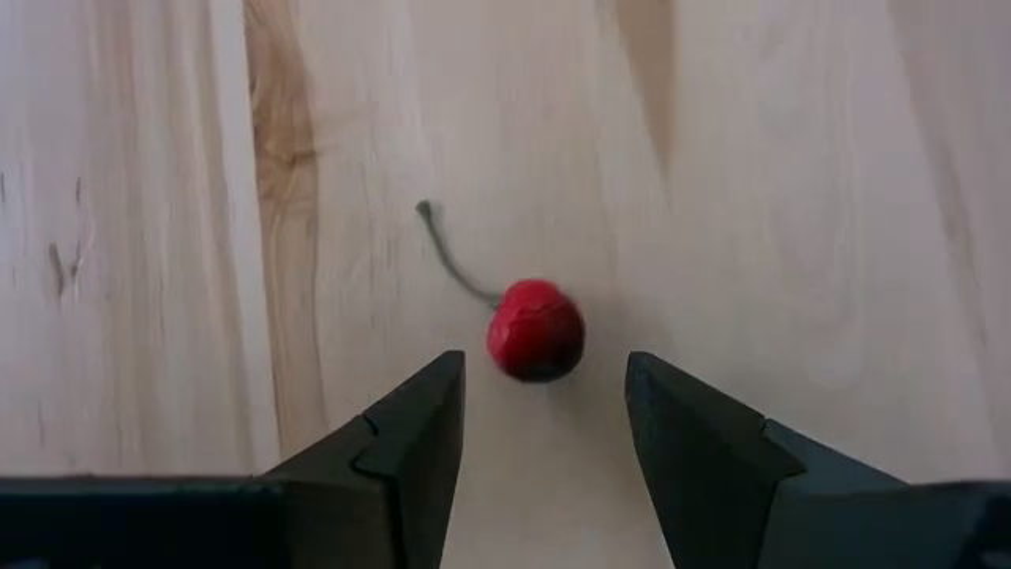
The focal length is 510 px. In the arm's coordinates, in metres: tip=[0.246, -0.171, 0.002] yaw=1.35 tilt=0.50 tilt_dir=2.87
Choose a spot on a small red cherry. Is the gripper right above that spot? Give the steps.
Small red cherry: at (536, 331)
Going straight down, the gripper lands at: (555, 378)
Offset right in the picture ≈ -0.004 m
Offset up in the picture ≈ 0.010 m
Picture right, in the arm's axes = (cos(yaw), sin(yaw)) = (cos(1.35), sin(1.35)) = (0.219, 0.976)
Picture up, in the arm's axes = (-sin(yaw), cos(yaw)) = (-0.976, 0.219)
Move = offset right × picture right + offset up × picture up = -0.004 × (0.219, 0.976) + 0.010 × (-0.976, 0.219) = (-0.011, -0.002) m
New position = tip + move = (0.246, -0.171) + (-0.011, -0.002) = (0.235, -0.173) m
Distance to move = √((-0.011)² + (-0.002)²) = 0.011 m
Lined up (within 0.02 m)? 0.011 < 0.02, so yes
